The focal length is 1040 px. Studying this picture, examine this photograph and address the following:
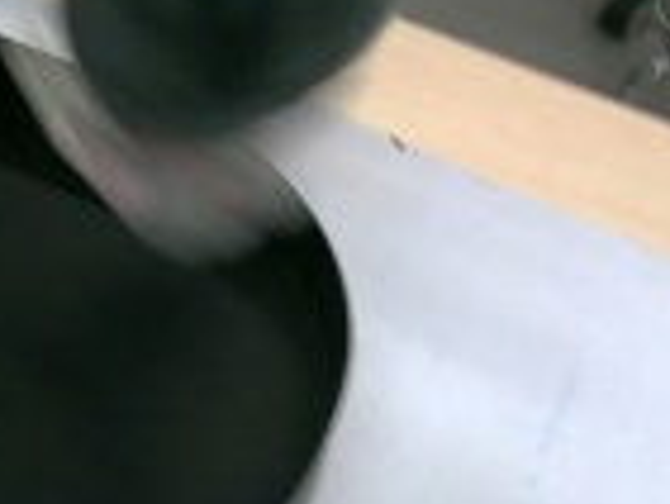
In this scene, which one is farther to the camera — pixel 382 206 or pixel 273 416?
pixel 382 206

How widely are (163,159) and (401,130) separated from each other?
0.160 metres

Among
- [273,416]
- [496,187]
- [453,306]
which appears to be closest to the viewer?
[273,416]

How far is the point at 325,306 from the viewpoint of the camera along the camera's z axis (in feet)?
0.878

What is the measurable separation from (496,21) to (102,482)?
3.894ft

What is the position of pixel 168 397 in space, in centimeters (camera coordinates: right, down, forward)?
(-4.3, 3.7, 26.3)

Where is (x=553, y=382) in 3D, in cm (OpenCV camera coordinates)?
(5.5, 3.4, 28.5)

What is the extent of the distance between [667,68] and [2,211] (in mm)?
1116

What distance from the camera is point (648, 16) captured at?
135.1 cm

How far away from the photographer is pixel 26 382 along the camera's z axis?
0.852ft

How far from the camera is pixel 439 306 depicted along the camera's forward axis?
29.3cm

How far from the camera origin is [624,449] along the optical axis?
0.277 m

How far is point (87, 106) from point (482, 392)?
0.137 metres

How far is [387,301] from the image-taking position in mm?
292

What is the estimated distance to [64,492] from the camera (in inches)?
9.63

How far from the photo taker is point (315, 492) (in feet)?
0.843

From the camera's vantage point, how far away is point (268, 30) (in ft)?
0.562

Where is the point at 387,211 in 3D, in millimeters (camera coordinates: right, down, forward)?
(14, -12, 310)

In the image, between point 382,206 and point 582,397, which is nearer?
point 582,397

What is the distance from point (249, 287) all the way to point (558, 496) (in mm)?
94

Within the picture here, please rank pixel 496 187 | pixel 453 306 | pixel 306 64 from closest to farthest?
pixel 306 64 → pixel 453 306 → pixel 496 187
